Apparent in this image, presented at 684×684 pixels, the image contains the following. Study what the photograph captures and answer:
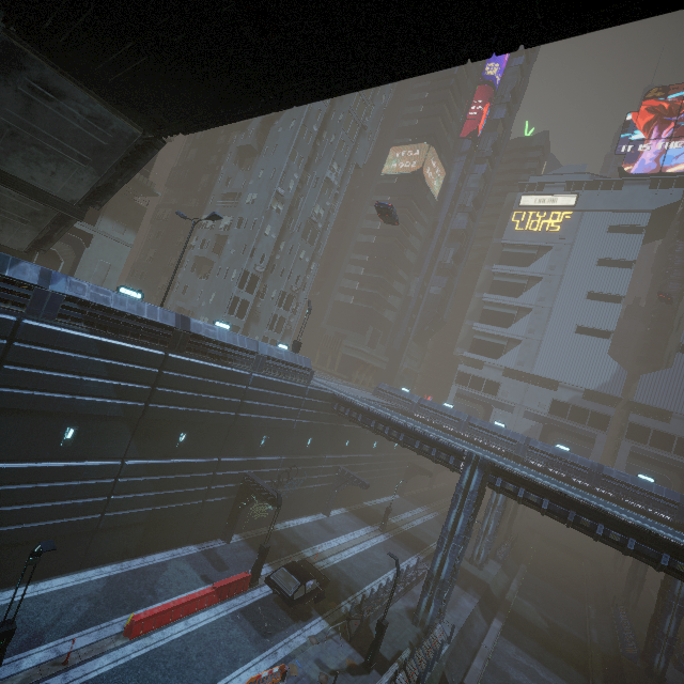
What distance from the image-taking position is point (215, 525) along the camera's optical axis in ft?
78.5

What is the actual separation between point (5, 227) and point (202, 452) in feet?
53.9

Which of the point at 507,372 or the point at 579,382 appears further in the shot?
the point at 507,372

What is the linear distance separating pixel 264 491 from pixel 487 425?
81.6ft

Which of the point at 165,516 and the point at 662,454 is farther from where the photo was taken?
the point at 662,454

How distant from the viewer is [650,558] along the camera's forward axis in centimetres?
1759

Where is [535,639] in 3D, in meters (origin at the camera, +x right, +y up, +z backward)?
(15.82, -24.27, -27.89)

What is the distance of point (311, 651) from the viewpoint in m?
17.8

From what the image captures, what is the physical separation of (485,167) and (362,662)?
75983 millimetres

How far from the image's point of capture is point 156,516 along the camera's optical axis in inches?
787

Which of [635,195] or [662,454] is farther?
[635,195]

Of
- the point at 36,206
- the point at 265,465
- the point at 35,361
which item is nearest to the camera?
the point at 35,361

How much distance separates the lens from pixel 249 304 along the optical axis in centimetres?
3856

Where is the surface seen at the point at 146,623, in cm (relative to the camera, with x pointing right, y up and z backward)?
(-888, -1283, -1558)

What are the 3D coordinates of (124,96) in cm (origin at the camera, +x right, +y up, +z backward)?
(-691, 779, -1086)

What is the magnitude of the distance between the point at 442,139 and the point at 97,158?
213 feet

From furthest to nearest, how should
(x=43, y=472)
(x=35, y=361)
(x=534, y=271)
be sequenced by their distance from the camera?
(x=534, y=271) > (x=43, y=472) > (x=35, y=361)

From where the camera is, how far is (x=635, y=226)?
55.6 m

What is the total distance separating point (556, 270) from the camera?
197 ft

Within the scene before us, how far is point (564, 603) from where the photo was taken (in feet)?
119

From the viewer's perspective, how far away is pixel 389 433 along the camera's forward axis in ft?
88.1

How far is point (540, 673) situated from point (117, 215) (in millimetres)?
49750

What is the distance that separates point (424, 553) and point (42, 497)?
31.3 metres
